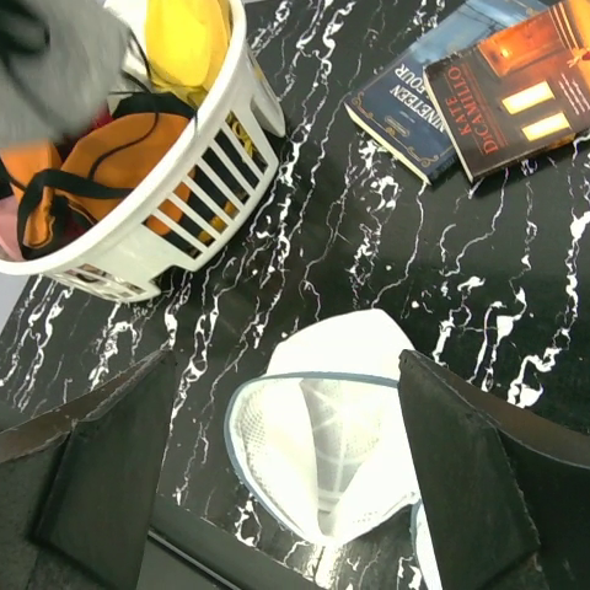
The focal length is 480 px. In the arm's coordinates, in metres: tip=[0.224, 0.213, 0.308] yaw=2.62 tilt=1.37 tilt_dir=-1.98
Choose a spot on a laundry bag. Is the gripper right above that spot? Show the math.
Laundry bag: at (315, 433)
Spot straight below the gripper: (455, 472)
Offset right in the picture ≈ -0.114 m
Offset up in the picture ≈ 0.040 m
Picture right, in the arm's axes = (cos(yaw), sin(yaw)) = (cos(2.62), sin(2.62)) = (-0.867, 0.498)
Picture up, in the arm's axes = (-sin(yaw), cos(yaw)) = (-0.498, -0.867)
Move = offset right * picture right + offset up * picture up = -0.114 * (-0.867, 0.498) + 0.040 * (-0.498, -0.867) = (0.079, -0.091) m
Target = tip + move = (0.224, 0.213) + (0.079, -0.091) = (0.303, 0.122) m
Length of the move = sqrt(0.079^2 + (-0.091)^2) = 0.121 m
Lined up (within 0.02 m)? 0.121 >= 0.02, so no
